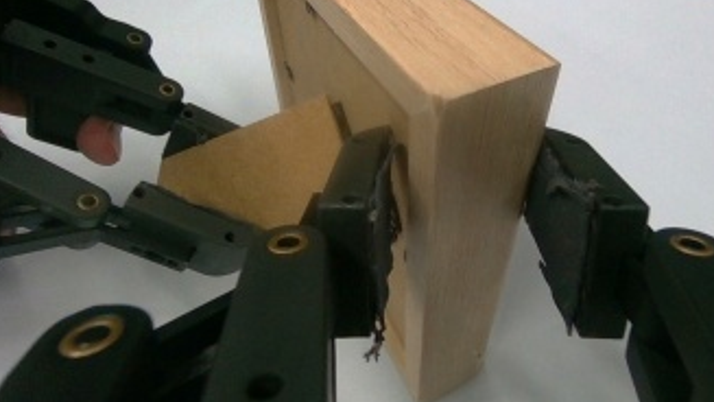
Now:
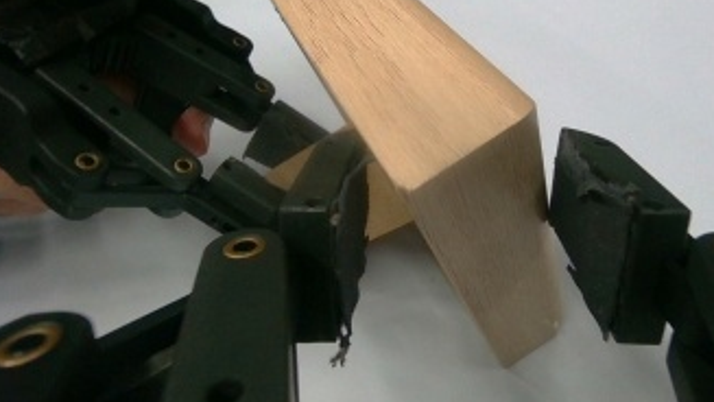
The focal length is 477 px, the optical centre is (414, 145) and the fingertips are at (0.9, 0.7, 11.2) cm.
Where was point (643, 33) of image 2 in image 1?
[576, 32]
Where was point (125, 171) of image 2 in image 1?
[21, 216]
